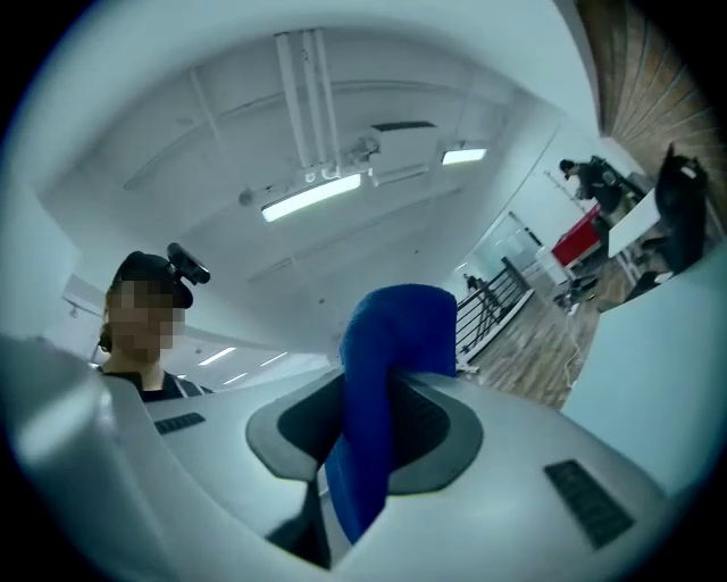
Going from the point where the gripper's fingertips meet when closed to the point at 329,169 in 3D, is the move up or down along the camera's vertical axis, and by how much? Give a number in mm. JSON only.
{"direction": "up", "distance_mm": 1235}

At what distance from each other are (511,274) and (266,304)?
6.332 m

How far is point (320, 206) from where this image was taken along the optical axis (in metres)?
2.565

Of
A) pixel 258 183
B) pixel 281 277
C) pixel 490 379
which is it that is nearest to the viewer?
pixel 258 183

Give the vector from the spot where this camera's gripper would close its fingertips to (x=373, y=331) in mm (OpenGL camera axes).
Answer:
(11, 26, 8)

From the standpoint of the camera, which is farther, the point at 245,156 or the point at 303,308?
the point at 303,308

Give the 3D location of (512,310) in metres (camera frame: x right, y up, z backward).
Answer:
(3.583, -0.636, -3.430)

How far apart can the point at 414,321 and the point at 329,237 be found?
11.110 ft

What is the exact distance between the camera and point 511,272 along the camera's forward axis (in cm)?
387.6

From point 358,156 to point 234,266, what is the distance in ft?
8.428

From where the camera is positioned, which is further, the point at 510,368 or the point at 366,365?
the point at 510,368

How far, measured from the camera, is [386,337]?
9.9cm

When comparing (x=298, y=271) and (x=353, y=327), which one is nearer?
(x=353, y=327)

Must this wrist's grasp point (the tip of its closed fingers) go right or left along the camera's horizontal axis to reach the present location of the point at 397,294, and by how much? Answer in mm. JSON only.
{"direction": "right", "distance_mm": 27}

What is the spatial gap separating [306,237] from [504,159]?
4.542 meters

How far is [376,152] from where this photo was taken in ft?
5.400

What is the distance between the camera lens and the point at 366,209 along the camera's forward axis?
3140 millimetres

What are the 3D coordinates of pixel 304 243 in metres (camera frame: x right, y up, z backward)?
(-1.139, 0.764, -3.040)

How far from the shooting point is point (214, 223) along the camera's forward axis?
173.0cm

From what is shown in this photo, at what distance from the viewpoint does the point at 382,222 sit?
3.681m

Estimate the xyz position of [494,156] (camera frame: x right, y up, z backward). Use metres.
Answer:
(2.942, 2.951, -2.826)

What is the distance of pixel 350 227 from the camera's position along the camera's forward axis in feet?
11.006

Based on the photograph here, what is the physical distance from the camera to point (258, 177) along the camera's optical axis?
1.621 m

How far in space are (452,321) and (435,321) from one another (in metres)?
0.015

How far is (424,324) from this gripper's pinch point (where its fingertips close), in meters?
0.053

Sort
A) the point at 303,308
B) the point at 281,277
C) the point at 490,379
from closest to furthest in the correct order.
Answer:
the point at 490,379, the point at 281,277, the point at 303,308

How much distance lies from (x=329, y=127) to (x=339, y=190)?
2.634ft
